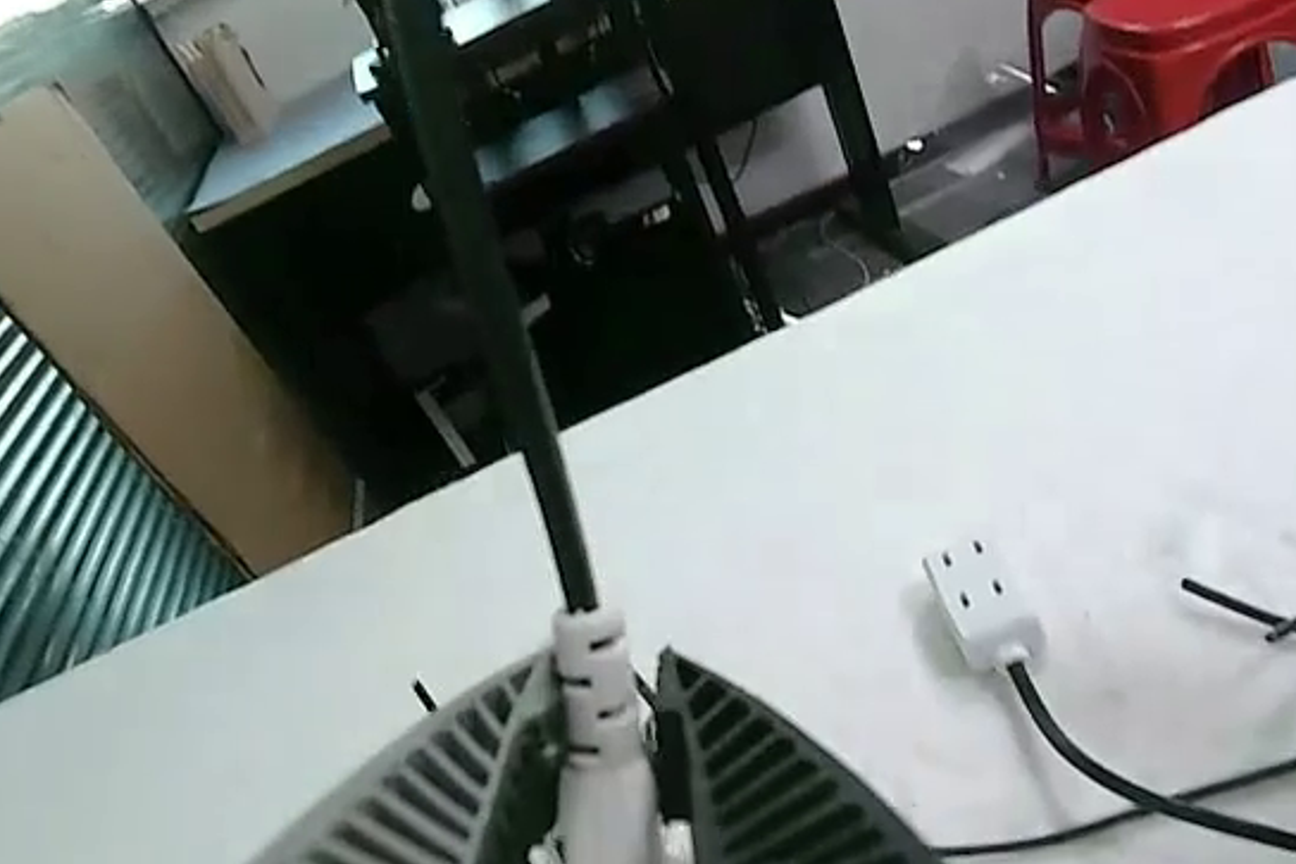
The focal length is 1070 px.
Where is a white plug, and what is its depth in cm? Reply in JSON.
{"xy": [992, 624], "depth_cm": 35.9}
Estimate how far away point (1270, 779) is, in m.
0.294
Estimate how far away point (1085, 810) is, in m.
0.308
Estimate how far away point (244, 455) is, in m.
1.343
